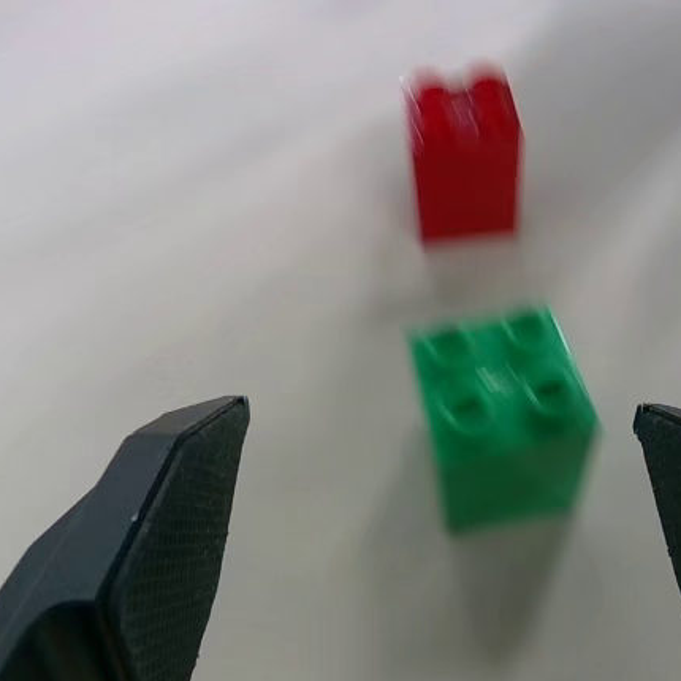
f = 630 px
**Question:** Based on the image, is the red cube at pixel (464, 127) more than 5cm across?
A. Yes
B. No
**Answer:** B.

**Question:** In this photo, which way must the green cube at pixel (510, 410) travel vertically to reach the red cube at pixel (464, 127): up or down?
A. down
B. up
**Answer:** B.

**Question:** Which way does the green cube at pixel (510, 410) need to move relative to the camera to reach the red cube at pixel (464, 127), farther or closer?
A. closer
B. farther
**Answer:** B.

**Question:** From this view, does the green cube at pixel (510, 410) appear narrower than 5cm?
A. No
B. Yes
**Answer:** B.

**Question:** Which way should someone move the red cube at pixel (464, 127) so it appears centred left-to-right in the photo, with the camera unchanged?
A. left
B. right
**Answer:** A.

